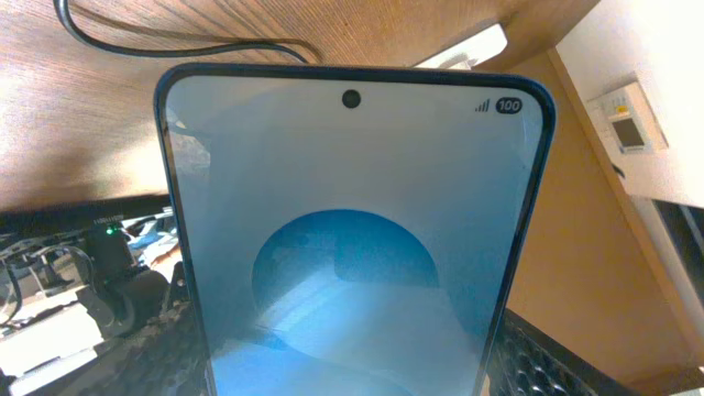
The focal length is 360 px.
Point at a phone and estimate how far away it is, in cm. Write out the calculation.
Position in the image: (355, 174)
Edge pixels: (178, 228), (525, 232)
Span in pixels = √((525 − 178)² + (232 − 228)²) = 347 px
True span ≈ 7.6 cm
Depth = focal length × true span ÷ span in pixels = 360 × 7.6 ÷ 347 = 7.9 cm
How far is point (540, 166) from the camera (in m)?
0.071
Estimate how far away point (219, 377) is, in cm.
9.7
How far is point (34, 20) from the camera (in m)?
0.156
